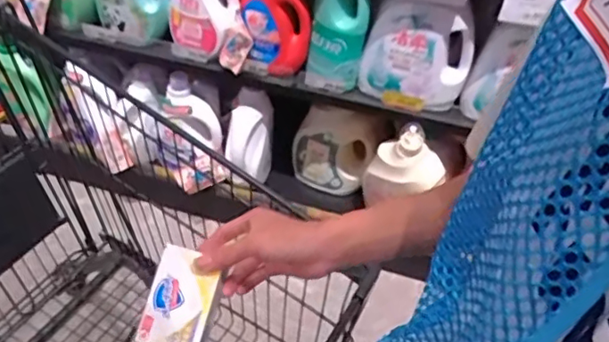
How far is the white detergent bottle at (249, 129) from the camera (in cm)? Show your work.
Edges: (253, 87), (246, 173)
True size ≈ 24.8 cm
Size in the image = √((253 − 246)² + (173 − 87)²) = 86 px
Focal length ≈ 580 px
Depth = focal length × true size ÷ size in the image = 580 × 24.8 ÷ 86 = 167.3 cm
